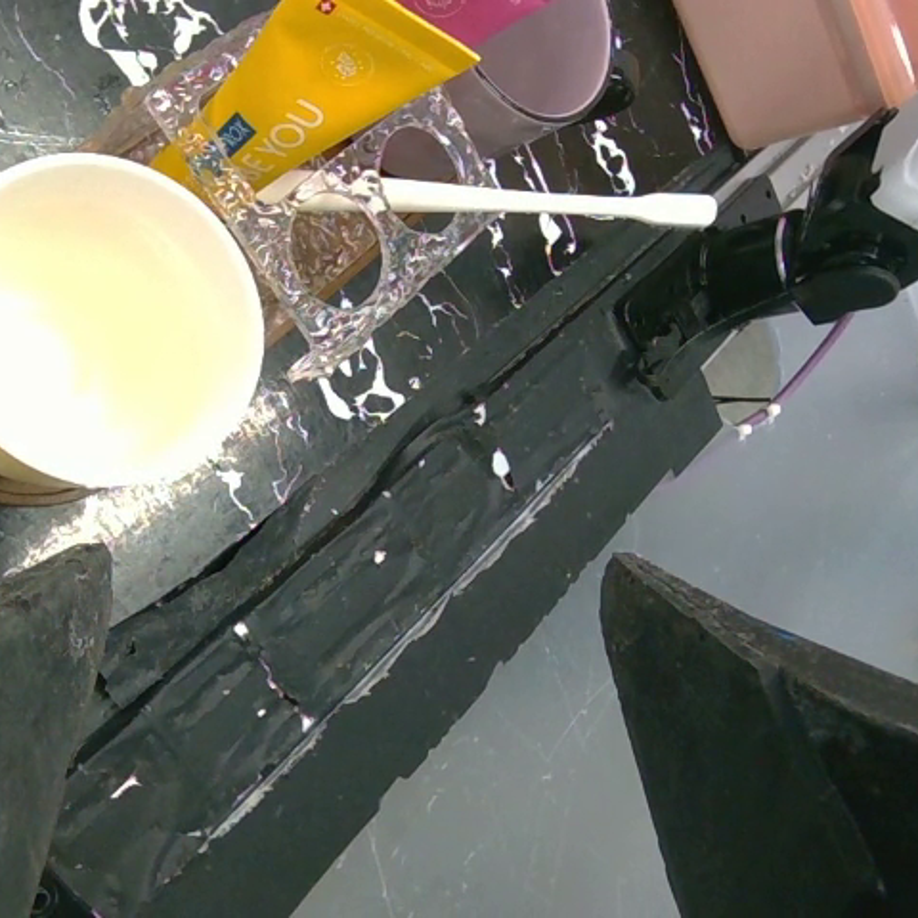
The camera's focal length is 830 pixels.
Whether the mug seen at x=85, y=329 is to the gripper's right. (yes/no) no
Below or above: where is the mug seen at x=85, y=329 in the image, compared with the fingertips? above
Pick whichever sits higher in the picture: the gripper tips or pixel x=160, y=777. the gripper tips
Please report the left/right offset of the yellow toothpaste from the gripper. left 0.3cm
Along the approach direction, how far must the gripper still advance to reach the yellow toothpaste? 12.5cm
